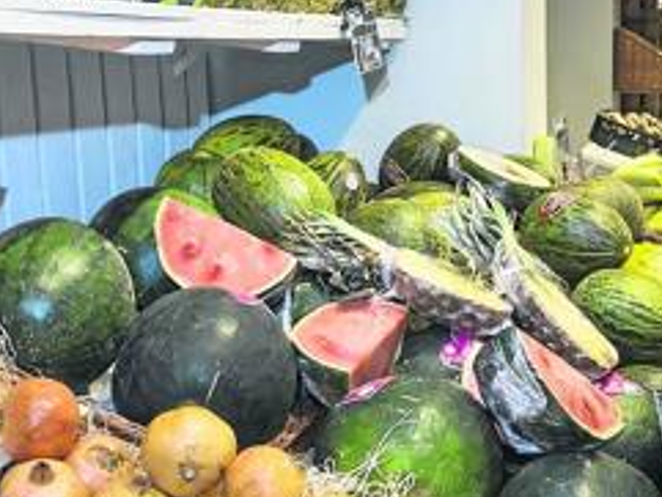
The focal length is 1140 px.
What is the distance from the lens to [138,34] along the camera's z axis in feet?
5.71

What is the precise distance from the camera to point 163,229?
197 cm

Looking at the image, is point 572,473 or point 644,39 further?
point 644,39

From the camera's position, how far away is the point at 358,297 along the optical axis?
71.8 inches

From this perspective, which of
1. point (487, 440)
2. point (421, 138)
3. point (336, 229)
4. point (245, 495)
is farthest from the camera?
point (421, 138)

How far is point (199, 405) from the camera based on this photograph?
5.09 ft

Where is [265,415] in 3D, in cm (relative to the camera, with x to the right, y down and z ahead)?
(-9, 23, 163)

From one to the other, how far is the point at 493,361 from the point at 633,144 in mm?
2493

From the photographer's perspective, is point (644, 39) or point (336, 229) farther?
point (644, 39)

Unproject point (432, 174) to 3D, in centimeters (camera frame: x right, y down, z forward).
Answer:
(24, -18, 271)

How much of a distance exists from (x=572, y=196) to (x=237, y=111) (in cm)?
111

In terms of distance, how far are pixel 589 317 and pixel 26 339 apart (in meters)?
1.01

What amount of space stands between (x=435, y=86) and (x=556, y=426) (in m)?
1.64

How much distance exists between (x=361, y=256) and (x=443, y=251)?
233 millimetres

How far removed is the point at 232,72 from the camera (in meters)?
3.12

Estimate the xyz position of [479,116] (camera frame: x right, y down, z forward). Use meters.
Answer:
(0.40, -0.36, 3.07)

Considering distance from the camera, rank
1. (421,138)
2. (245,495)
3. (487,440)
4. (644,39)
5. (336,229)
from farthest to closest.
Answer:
(644,39) > (421,138) > (336,229) > (487,440) > (245,495)

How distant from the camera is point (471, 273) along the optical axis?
1.95 m

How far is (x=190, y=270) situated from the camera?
75.4 inches

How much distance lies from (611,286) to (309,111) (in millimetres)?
1271

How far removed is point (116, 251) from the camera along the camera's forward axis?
1841 mm

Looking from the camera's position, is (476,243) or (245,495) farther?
(476,243)

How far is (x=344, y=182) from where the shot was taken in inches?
95.5
